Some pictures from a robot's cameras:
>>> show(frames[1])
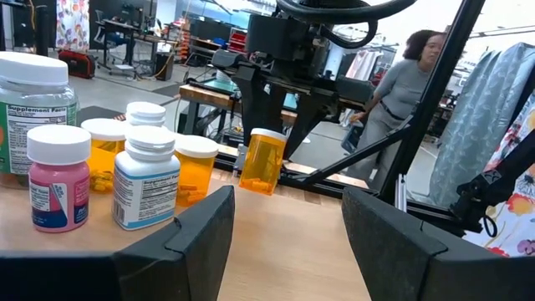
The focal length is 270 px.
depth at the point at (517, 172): 65.7 cm
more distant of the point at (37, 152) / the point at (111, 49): the point at (111, 49)
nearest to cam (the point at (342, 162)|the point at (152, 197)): the point at (152, 197)
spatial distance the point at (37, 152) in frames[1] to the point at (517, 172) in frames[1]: 90.6 cm
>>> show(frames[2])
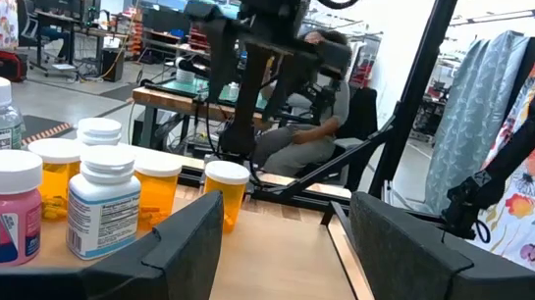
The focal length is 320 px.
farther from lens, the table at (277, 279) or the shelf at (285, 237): the shelf
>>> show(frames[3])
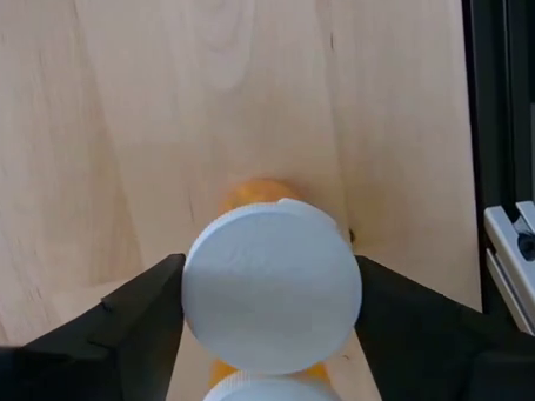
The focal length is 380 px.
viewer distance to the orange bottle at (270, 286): 8.8 cm
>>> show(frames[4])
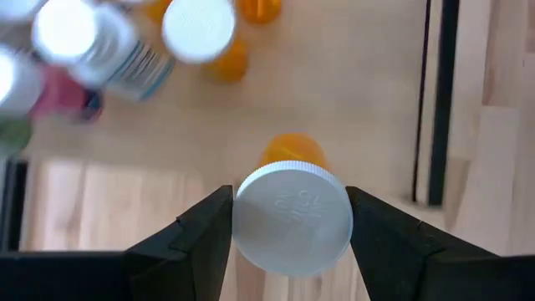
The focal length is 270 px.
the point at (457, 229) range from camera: 20.6 cm
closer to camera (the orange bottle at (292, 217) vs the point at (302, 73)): the orange bottle at (292, 217)
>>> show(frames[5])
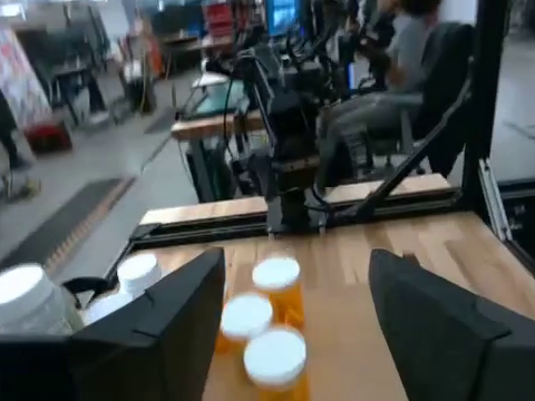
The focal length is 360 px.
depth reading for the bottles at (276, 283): 32.0 cm
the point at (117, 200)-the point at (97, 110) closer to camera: the point at (117, 200)
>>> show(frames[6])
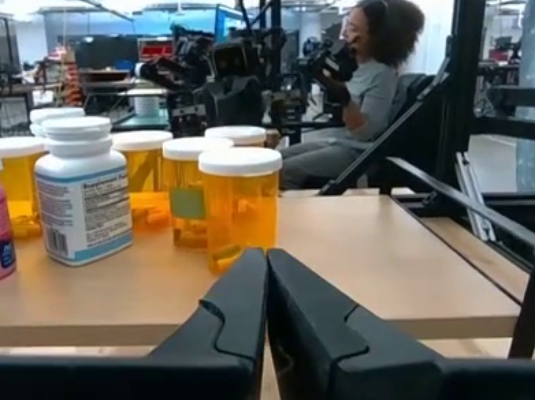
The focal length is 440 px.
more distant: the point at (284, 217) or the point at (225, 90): the point at (225, 90)
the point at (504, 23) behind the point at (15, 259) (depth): 431.0 cm
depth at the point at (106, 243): 26.8 cm
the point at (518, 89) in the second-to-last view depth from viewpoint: 346.2 cm
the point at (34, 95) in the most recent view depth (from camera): 490.9 cm
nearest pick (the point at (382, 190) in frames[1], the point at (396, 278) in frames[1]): the point at (396, 278) in frames[1]
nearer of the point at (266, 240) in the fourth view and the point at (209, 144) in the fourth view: the point at (266, 240) in the fourth view
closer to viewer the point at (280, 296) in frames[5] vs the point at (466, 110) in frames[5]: the point at (280, 296) in frames[5]
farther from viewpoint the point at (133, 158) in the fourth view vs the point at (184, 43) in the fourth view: the point at (133, 158) in the fourth view
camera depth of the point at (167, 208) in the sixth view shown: 32.0 cm
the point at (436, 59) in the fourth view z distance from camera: 21.0 cm
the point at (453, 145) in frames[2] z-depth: 261.3 cm
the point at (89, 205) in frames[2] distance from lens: 23.7 cm
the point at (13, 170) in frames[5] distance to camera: 393.9 cm
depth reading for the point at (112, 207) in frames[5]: 293.1 cm
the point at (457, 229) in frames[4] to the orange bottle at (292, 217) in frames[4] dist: 18.3 cm
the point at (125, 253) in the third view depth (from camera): 15.5 cm
